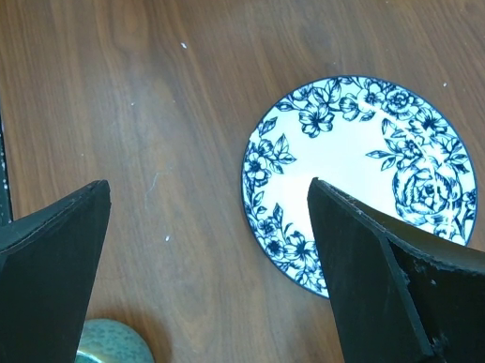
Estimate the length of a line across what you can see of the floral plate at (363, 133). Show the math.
True size ~ 21.4 cm
Edge pixels: (246, 217), (459, 137)
Size in the image = sqrt((459 - 246)**2 + (217 - 137)**2) = 228 px
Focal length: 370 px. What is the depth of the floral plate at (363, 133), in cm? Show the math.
Depth = focal length * true size / size in the image = 370 * 21.4 / 228 = 34.7 cm
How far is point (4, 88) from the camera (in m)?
0.431
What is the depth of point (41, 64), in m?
0.433
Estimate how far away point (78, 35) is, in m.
0.436
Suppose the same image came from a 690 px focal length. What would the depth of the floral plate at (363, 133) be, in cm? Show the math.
Depth = focal length * true size / size in the image = 690 * 21.4 / 228 = 64.8 cm
